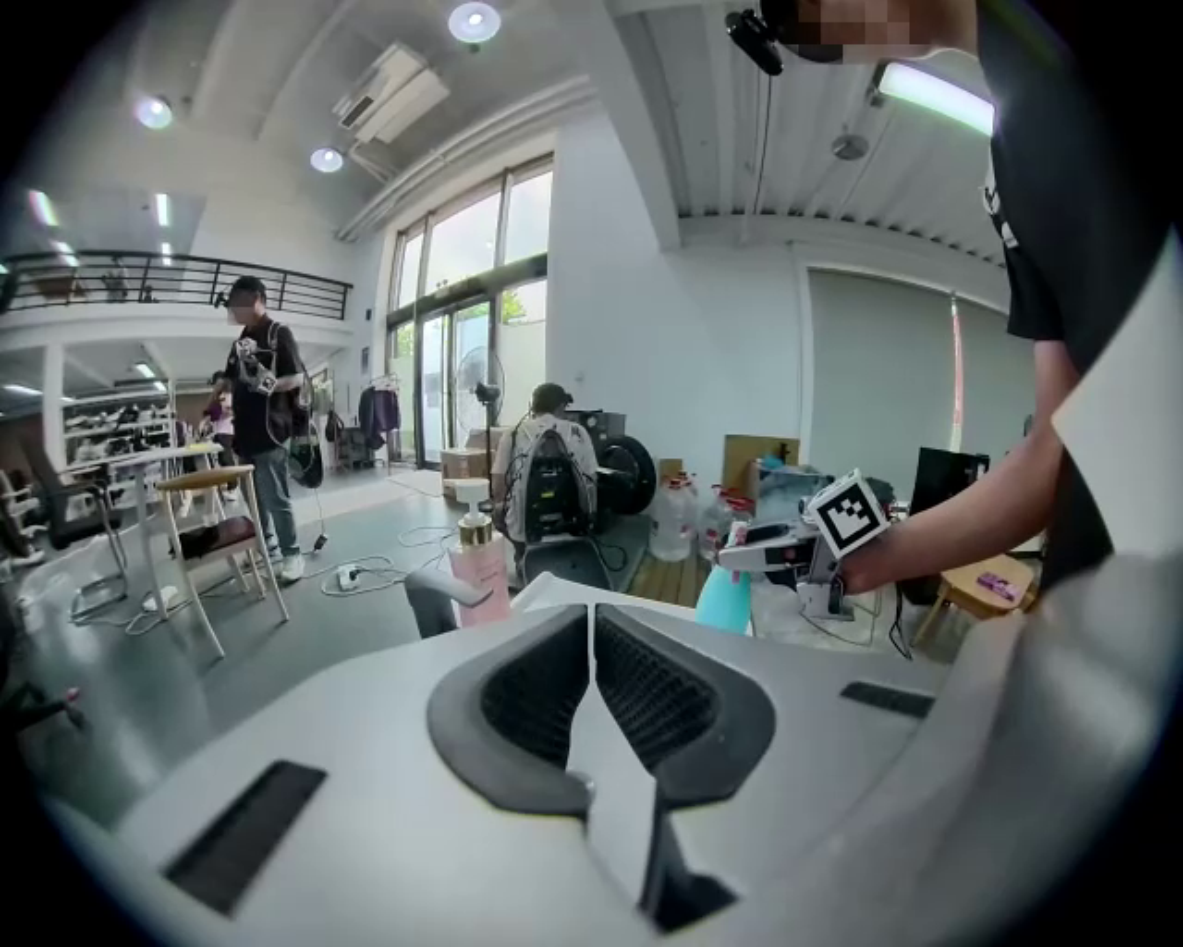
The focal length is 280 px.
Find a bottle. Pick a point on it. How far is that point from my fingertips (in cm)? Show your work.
Where the fingertips would meet: pixel (609, 598), depth ≈ 11.0 cm
Bottle: pixel (477, 561), depth ≈ 30.5 cm
Ahead = object depth - fingertip depth = 30.5 - 11.0 = 19.5 cm
Right of the fingertips ≈ -14.0 cm
Down from the fingertips ≈ 5.4 cm
Distance = sqrt(ahead^2 + right^2 + down^2) = sqrt(19.5^2 + (-14.0)^2 + 5.4^2) = 24.6 cm
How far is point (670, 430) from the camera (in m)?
2.535
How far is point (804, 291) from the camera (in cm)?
185.2
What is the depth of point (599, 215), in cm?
235.4
